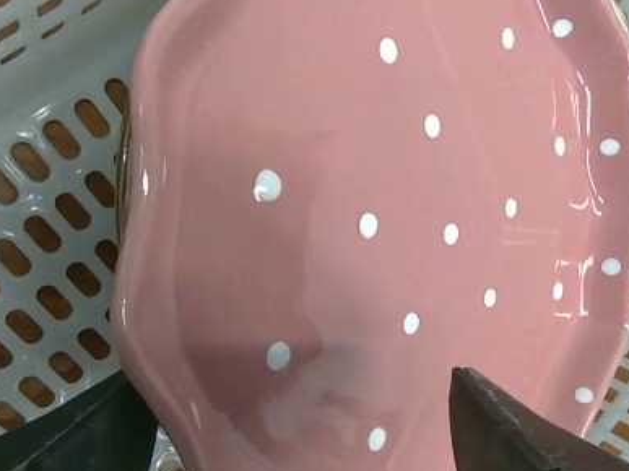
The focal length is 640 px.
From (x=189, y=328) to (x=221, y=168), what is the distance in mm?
36

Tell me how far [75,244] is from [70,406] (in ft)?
0.215

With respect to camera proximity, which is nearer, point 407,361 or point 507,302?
point 407,361

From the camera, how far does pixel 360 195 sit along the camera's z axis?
0.547 ft

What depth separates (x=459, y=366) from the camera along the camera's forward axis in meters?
0.193

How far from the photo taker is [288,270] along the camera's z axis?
153 millimetres

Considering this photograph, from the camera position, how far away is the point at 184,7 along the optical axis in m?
0.124

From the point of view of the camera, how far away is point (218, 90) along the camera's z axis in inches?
5.55

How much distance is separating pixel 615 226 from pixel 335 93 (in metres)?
0.129

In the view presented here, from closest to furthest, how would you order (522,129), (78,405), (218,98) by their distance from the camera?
(78,405)
(218,98)
(522,129)

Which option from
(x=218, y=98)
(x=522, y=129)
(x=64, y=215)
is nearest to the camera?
(x=218, y=98)

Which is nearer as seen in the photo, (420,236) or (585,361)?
(420,236)

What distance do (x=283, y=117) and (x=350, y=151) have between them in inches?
0.84

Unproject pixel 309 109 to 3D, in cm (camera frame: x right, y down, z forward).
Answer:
(-0.1, -3.0, 15.6)

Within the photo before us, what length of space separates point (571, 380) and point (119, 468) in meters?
0.165

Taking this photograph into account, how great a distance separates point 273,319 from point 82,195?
62mm

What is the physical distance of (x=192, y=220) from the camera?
13.7cm

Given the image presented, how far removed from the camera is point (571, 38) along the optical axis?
0.687ft

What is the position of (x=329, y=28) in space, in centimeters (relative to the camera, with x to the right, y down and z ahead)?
(0.4, -5.1, 15.9)

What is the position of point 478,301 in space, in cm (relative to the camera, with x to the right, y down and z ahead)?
(5.2, 2.1, 19.7)

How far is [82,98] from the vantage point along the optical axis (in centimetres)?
16.7

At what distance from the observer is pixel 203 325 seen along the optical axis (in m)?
0.140
